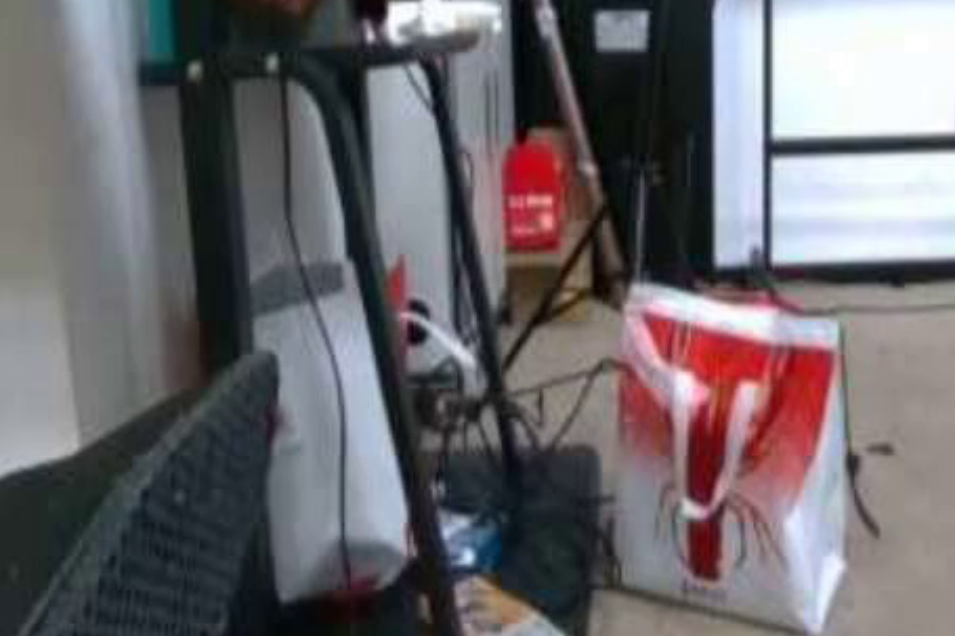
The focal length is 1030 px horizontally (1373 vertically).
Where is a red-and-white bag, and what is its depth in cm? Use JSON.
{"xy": [731, 429], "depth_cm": 128.2}
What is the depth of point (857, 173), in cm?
291.0
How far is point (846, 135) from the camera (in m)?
2.901
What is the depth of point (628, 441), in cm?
137.4
